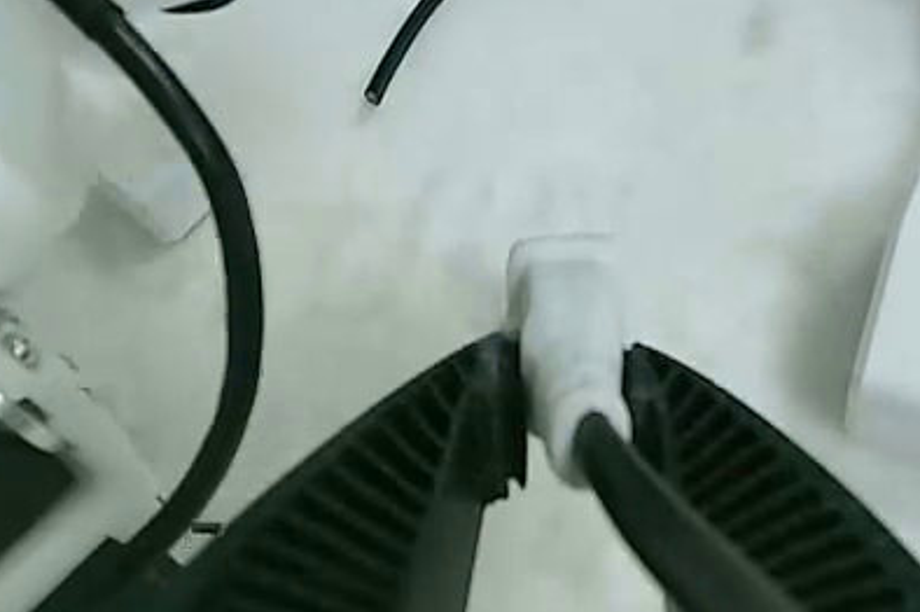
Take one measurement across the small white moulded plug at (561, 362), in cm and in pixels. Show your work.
Actual size ≈ 1.3 cm
Edges: (521, 369), (622, 353)
Size in the image = sqrt((622 - 521)^2 + (369 - 353)^2) = 102 px
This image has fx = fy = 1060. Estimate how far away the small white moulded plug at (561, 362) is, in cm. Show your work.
Distance from the camera = focal length * actual size / size in the image = 1060 * 1.3 / 102 = 13.5 cm
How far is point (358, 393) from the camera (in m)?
0.237
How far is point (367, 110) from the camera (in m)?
0.274
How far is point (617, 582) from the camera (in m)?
0.207
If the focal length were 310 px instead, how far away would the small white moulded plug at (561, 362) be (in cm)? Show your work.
Distance from the camera = focal length * actual size / size in the image = 310 * 1.3 / 102 = 4.0 cm
